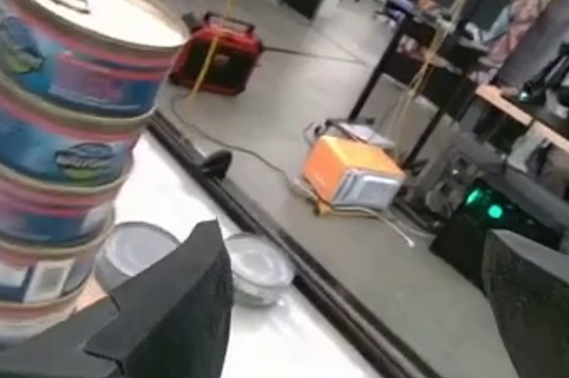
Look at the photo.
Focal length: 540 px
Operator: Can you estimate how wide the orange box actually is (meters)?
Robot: 0.52
